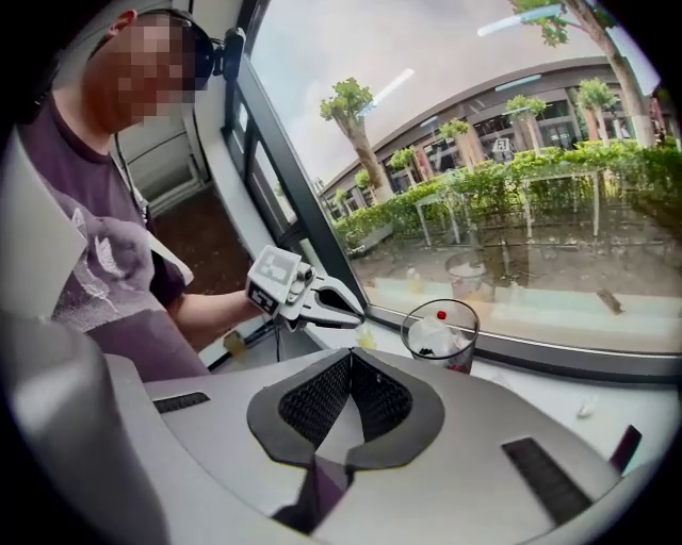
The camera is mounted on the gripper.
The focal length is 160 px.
Seen from the camera, the spot at <307, 219> lies at a depth of 0.8 m.
The vector from the spot at <207, 290> to the spot at <271, 285> has a length of 2.7 m.
Along the camera's viewing axis, the spot at <207, 290> is 2.0 m out.
The distance from the camera to the spot at <216, 200> is 1.9 m.
From the viewpoint of this photo, the spot at <242, 197> is 1.3 m away.
In this image, the depth of the spot at <248, 224> is roughly 1.4 m.
